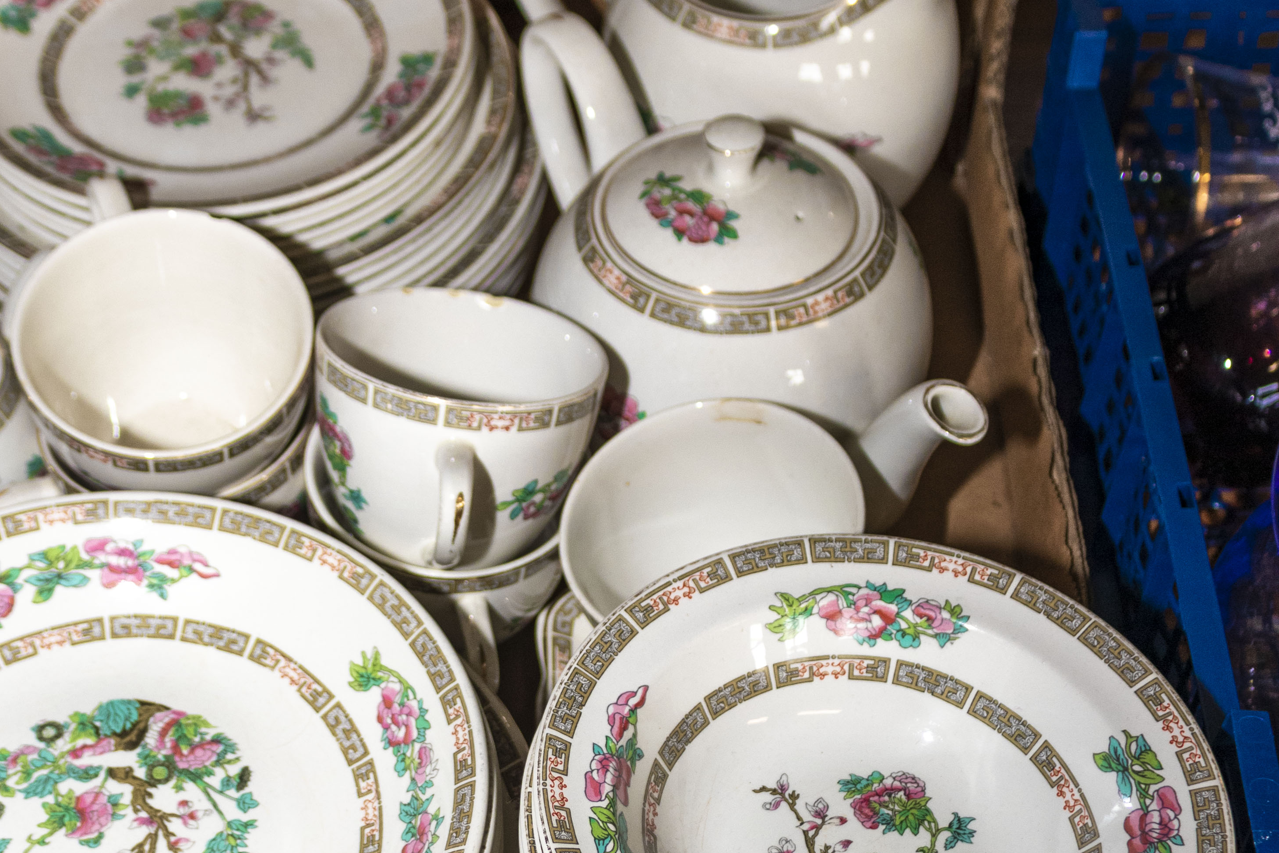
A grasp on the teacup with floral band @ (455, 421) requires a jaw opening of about 8.4 centimetres.
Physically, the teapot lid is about 8.6 centimetres in length.
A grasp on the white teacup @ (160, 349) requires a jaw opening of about 9.5 centimetres.
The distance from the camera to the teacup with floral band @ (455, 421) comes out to 72.9 centimetres.
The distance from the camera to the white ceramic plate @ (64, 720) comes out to 75.4 centimetres.
